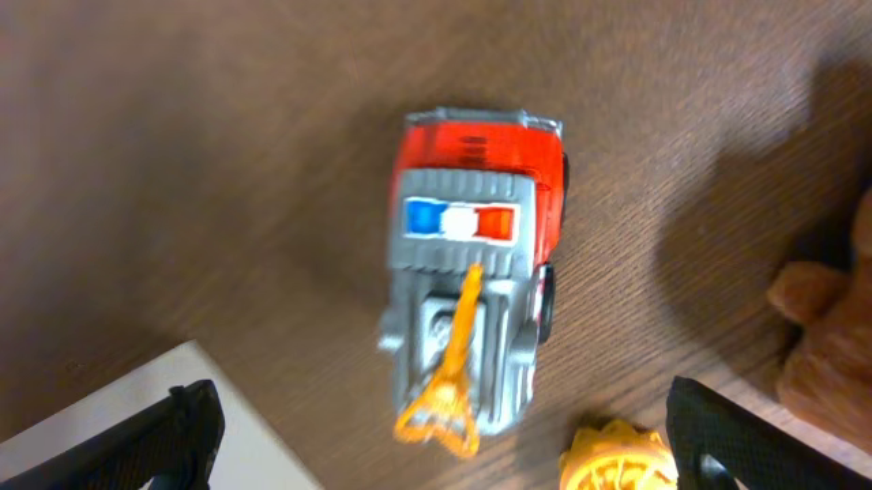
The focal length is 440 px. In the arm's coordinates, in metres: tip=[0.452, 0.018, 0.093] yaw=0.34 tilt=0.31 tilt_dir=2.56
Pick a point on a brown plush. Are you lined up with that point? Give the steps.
Brown plush: at (822, 297)
Spot straight below the gripper: (447, 361)
Error right in the image ≈ 0.123 m
Error up in the image ≈ 0.005 m
Image right, in the arm's axes = (cos(yaw), sin(yaw)) = (cos(0.34), sin(0.34)) = (0.943, 0.333)
Image up, in the arm's axes = (-sin(yaw), cos(yaw)) = (-0.333, 0.943)
Move = error right × image right + error up × image up = 0.123 × (0.943, 0.333) + 0.005 × (-0.333, 0.943) = (0.114, 0.046) m
Target = tip + move = (0.452, 0.018) + (0.114, 0.046) = (0.566, 0.064) m
Length of the move = √(0.114² + 0.046²) = 0.123 m
Lined up (within 0.02 m)? 0.123 ≥ 0.02, so no
